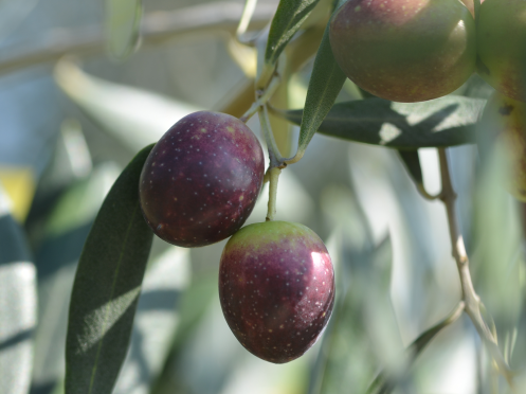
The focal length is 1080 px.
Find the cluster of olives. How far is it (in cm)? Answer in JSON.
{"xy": [255, 253], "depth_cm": 14.1}
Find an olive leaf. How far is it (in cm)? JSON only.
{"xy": [102, 311], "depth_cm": 15.7}
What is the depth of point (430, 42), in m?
0.136
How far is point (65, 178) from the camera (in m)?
0.229
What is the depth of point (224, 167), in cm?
14.0
